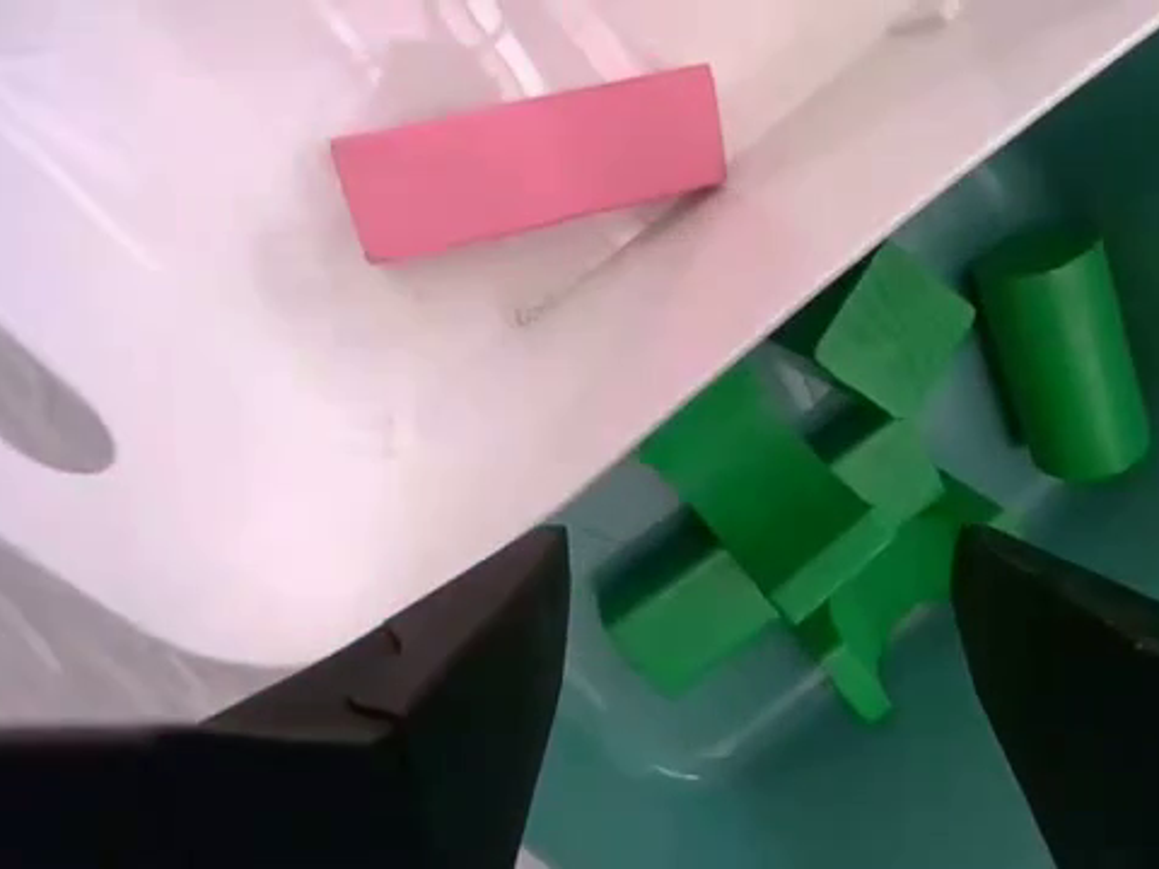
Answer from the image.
Q1. If the left and right halves of the photo were swapped, would the green cylinder near (1046, 278) end up in the right half?
A1. no

Q2. One statement says the green block near (884, 324) is right of the image centre; another says it is left. Which should be rejected, the first or the second?
A2. the second

